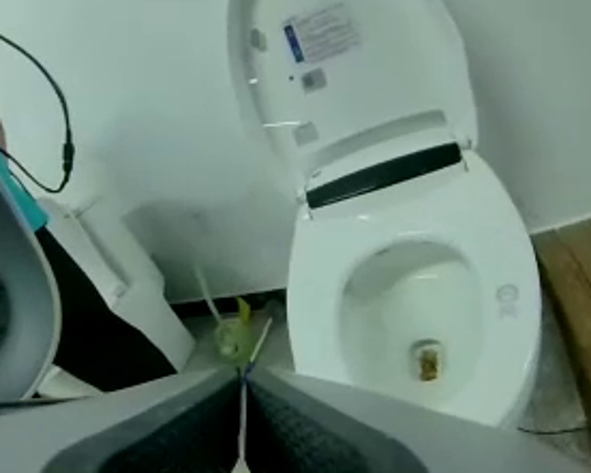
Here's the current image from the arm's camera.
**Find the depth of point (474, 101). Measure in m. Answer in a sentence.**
The estimated depth of point (474, 101) from the camera is 0.499 metres.

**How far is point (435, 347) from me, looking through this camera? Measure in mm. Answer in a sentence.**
Along the camera's viewing axis, point (435, 347) is 645 millimetres out.

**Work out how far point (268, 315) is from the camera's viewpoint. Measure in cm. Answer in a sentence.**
The distance from the camera to point (268, 315) is 117.2 centimetres.

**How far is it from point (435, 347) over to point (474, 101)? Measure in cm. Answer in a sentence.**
In the real scene, point (435, 347) and point (474, 101) are separated by 47.7 centimetres, point to point.

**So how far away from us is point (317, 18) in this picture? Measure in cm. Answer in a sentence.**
From the viewpoint of this photo, point (317, 18) is 54.2 centimetres away.

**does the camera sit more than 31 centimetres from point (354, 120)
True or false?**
True.

